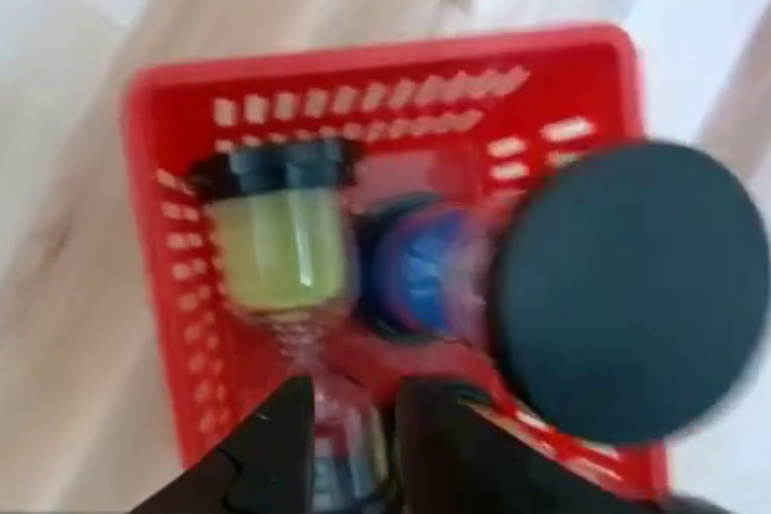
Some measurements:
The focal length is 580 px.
How far is the red basket at [176, 190] displaced sideways from the gripper fingers? Answer in m.
=> Left 0.039 metres
Looking at the wrist feed, should the fingers be moved up or down to point at the yellow-green sand timer at [283, 253]?
=> Up
How far left/right must the TCP travel to sit in line with the black round roll at [632, 289]? Answer in m.
=> Right 0.033 metres
What's the remaining forward stroke to the red basket at [176, 190]? Answer in m.
=> 0.037 metres
